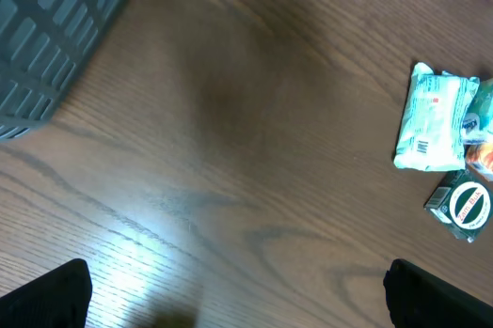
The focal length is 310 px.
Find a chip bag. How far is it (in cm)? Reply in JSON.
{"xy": [431, 151], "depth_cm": 34.4}
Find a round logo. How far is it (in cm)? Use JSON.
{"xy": [470, 198], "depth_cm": 35.7}
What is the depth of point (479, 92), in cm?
34.6
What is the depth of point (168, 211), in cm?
32.8
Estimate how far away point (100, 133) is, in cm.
31.6
